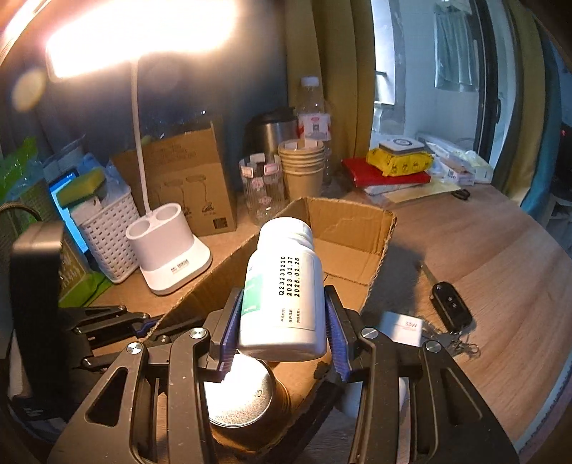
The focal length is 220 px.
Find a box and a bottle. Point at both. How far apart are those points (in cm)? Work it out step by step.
Box: at (185, 173), depth: about 28.5 cm
Bottle: at (282, 316), depth: about 8.6 cm
Offset across the image: about 18.3 cm
Depth offset = 28.5 - 8.6 = 19.9 cm
Total distance = sqrt(offset across the image^2 + depth offset^2) = sqrt(18.3^2 + 19.9^2) = 27.0 cm
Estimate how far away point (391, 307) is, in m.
0.212
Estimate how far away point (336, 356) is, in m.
0.077
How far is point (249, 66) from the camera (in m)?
0.297
